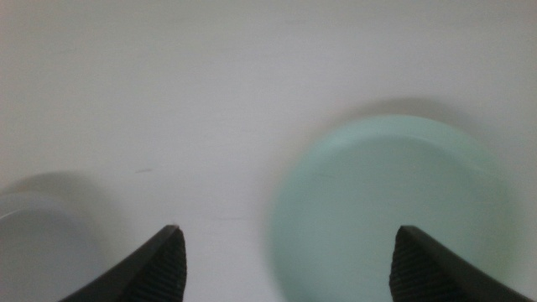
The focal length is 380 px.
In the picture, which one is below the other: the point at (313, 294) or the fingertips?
the point at (313, 294)

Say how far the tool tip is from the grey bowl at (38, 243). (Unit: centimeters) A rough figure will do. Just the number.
32

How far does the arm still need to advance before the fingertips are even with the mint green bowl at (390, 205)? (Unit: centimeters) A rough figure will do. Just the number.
17

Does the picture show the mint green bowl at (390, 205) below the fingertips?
no

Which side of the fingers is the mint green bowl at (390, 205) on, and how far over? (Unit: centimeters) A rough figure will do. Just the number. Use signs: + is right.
+9

